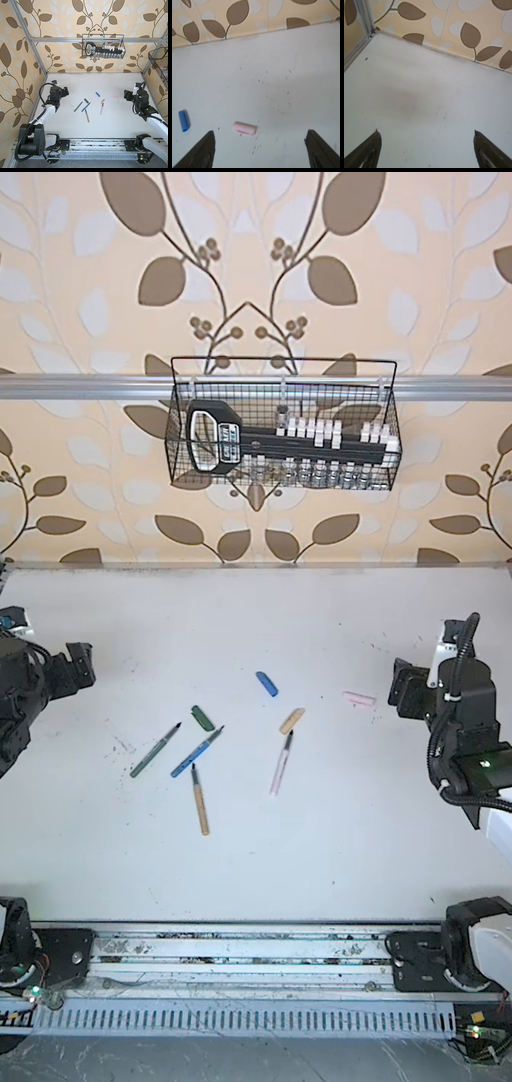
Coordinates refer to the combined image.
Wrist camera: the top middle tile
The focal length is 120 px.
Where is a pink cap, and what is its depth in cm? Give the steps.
Position in the image: (244, 128)
Edges: (232, 126), (256, 131)
Span in pixels = √((256 - 232)² + (131 - 126)²) = 25 px
True span ≈ 6.1 cm
Distance = focal length × true span / span in pixels = 120 × 6.1 / 25 = 29.3 cm
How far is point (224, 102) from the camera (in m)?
0.338
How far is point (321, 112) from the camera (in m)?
0.283
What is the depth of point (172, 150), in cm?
28.5
